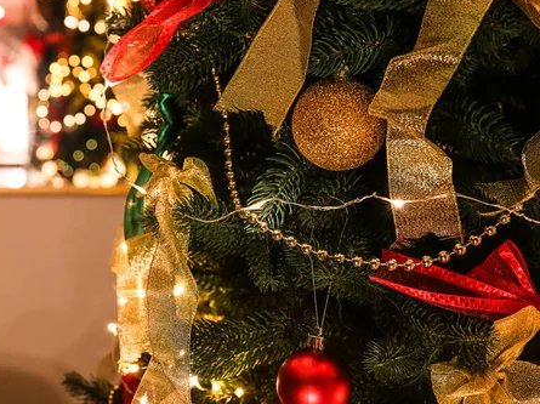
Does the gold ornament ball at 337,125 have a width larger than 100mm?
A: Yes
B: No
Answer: B
